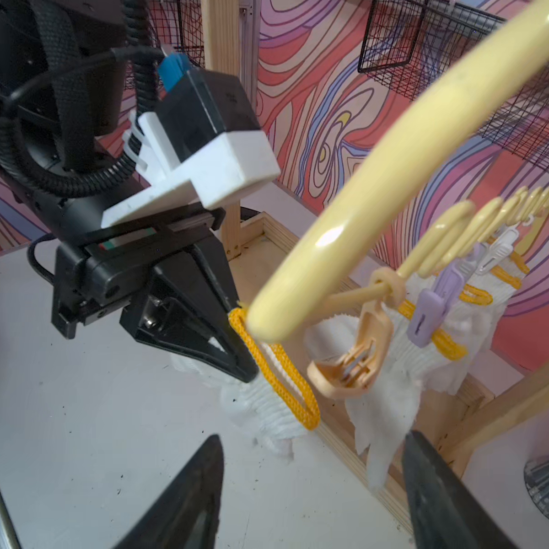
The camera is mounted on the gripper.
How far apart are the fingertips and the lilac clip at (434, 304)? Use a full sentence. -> The lilac clip at (434, 304) lies roughly 12.6 centimetres from the fingertips.
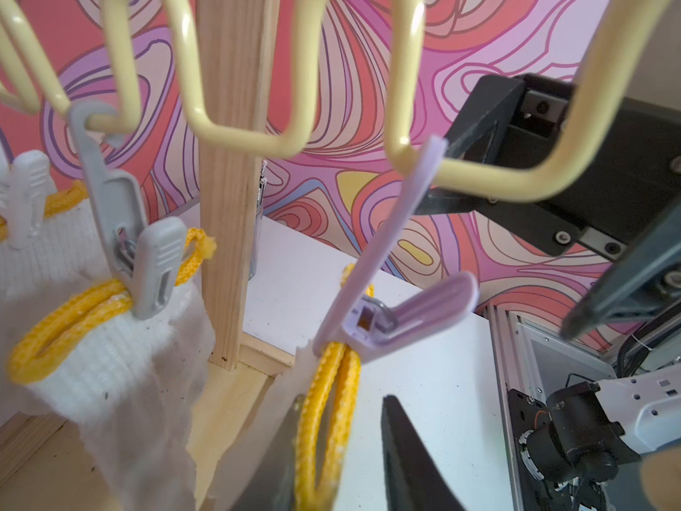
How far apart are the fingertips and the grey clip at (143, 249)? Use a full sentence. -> The grey clip at (143, 249) lies roughly 9.1 centimetres from the fingertips.
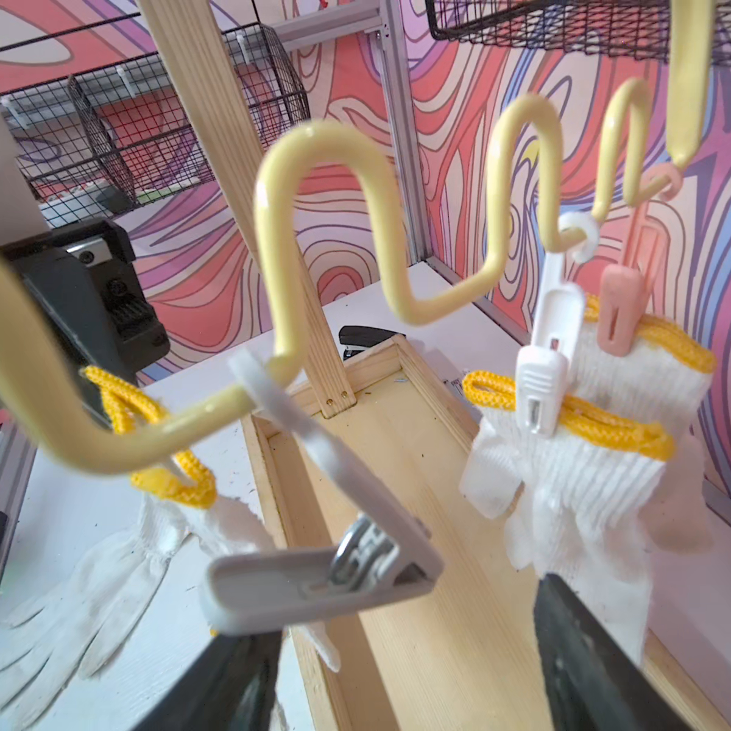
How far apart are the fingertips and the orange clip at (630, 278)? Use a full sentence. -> The orange clip at (630, 278) lies roughly 12.9 centimetres from the fingertips.
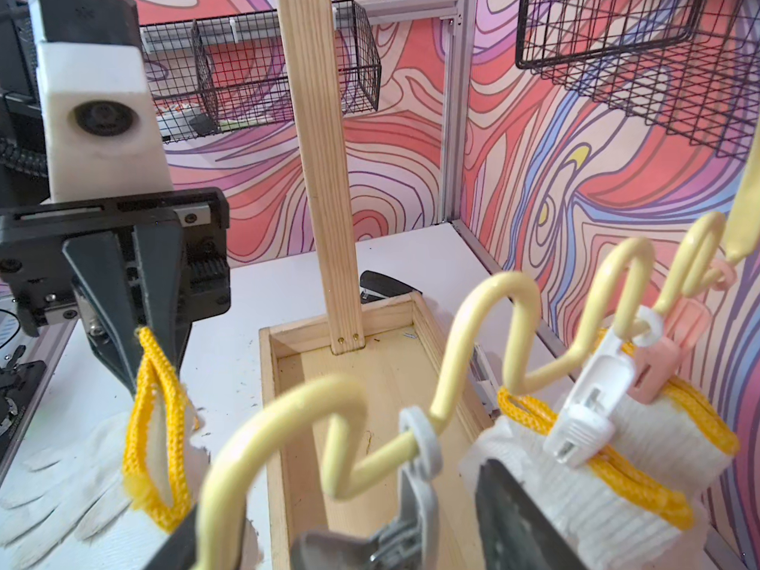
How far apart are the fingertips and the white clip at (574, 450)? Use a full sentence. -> The white clip at (574, 450) lies roughly 11.3 centimetres from the fingertips.
